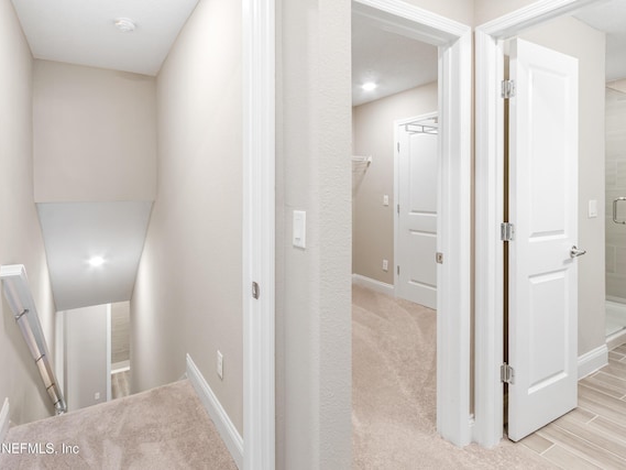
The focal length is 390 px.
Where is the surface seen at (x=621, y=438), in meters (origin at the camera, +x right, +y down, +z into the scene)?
(1.68, 1.11, 2.15)

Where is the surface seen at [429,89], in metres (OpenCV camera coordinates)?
(1.25, -1.56, 4.22)

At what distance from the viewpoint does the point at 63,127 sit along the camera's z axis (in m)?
3.41

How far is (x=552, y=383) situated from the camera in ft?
7.38

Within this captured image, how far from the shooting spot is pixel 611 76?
415cm

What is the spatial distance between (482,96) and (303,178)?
1.22m

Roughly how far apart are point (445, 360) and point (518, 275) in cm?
58

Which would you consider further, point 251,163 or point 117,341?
point 117,341

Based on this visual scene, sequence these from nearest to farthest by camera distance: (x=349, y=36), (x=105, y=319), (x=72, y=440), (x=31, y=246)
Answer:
(x=349, y=36), (x=72, y=440), (x=31, y=246), (x=105, y=319)

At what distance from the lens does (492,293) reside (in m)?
2.01

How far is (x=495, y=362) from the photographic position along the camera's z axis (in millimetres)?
2039

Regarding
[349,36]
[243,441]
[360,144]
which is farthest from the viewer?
[360,144]

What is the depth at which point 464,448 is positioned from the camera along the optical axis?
201 cm

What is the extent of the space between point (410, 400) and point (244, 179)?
5.97ft

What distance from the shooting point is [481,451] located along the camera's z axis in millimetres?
1997

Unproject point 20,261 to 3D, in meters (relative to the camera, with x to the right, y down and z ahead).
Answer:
(-1.97, 0.18, 2.61)

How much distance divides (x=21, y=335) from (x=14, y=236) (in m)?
0.67

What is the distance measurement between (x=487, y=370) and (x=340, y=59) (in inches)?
66.3

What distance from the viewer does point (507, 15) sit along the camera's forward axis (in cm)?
188

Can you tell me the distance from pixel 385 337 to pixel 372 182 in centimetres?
232

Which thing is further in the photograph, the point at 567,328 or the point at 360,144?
the point at 360,144

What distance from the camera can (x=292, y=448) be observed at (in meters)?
1.41

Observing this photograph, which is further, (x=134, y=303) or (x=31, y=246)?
(x=134, y=303)
